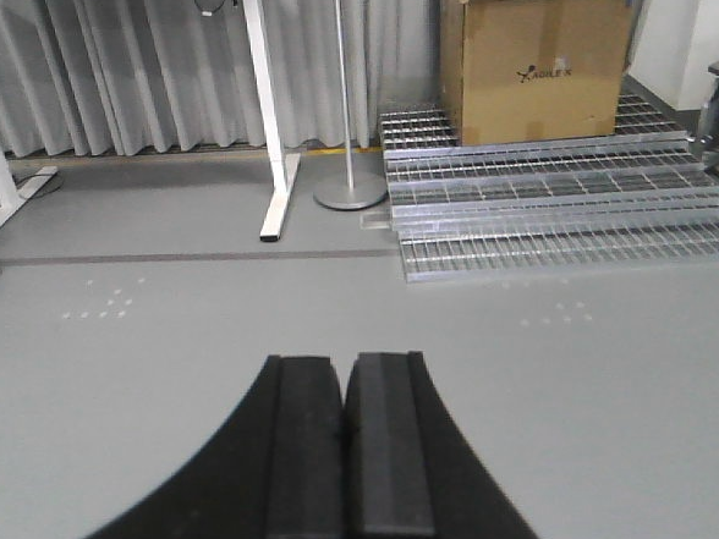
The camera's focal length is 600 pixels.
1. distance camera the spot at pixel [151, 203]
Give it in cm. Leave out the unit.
223.8
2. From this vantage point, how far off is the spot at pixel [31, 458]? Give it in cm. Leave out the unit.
127.4
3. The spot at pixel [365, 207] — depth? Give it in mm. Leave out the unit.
2093
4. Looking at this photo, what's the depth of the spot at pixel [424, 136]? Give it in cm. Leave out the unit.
208.0
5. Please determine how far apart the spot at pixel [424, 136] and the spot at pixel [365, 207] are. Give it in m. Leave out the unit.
0.321
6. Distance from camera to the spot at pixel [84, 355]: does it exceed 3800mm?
no
